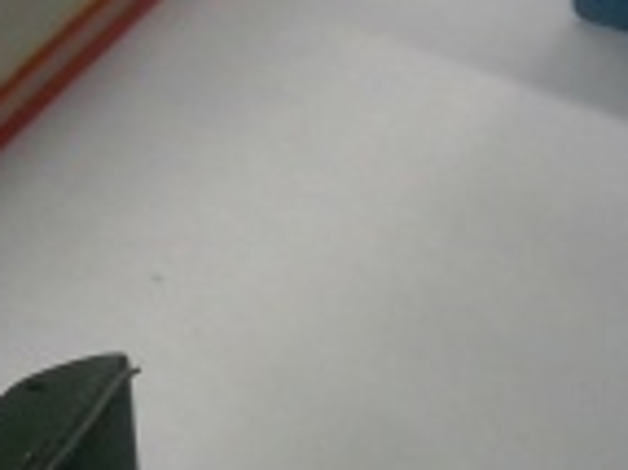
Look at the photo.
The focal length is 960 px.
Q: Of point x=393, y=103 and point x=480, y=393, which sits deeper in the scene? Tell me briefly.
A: That would be point x=393, y=103.
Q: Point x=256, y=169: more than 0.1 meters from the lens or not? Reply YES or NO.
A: YES
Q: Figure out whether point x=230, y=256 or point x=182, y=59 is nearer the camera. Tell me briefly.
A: Point x=230, y=256 is closer to the camera.
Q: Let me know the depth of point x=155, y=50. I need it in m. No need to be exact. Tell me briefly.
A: Around 0.23 meters.
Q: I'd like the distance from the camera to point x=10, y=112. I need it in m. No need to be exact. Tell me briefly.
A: Depth: 0.22 meters.
